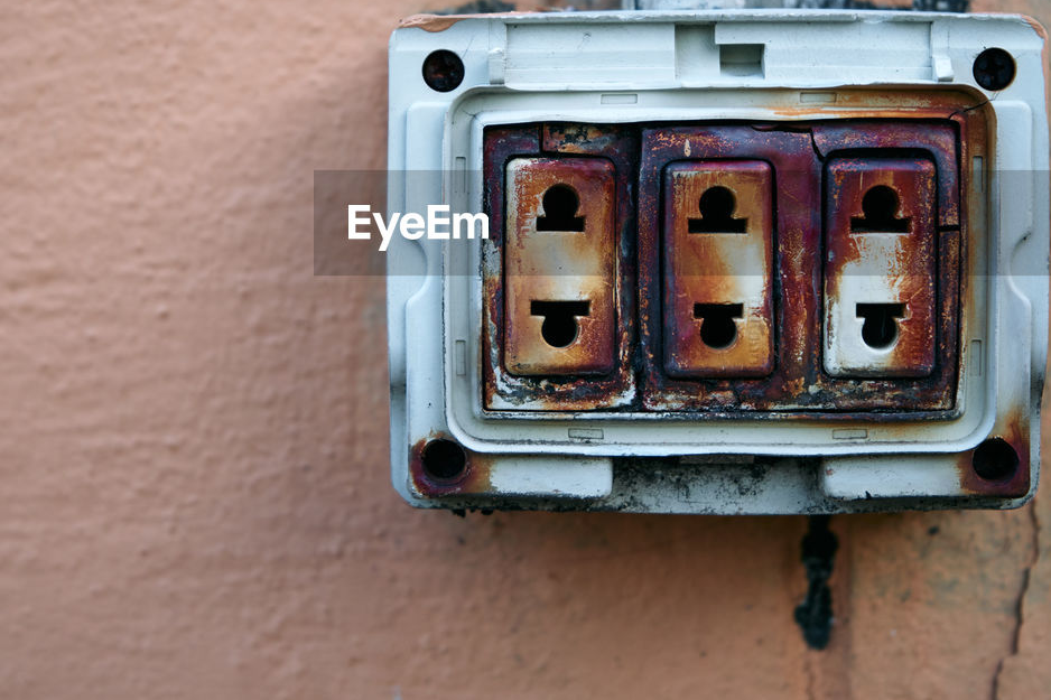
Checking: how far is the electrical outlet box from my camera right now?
21.7 centimeters

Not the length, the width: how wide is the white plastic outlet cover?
10.4 centimeters

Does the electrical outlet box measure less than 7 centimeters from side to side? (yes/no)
no

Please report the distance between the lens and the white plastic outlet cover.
21.9 centimeters

